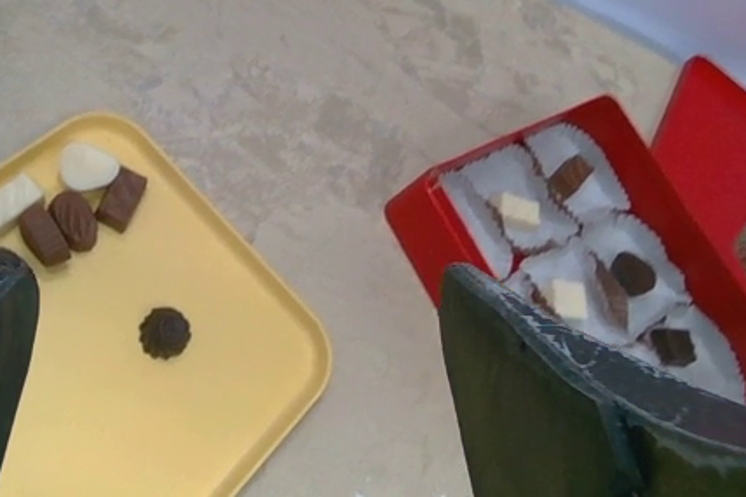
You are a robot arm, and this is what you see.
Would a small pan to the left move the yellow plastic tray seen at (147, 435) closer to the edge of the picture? no
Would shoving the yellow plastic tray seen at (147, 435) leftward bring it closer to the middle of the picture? no
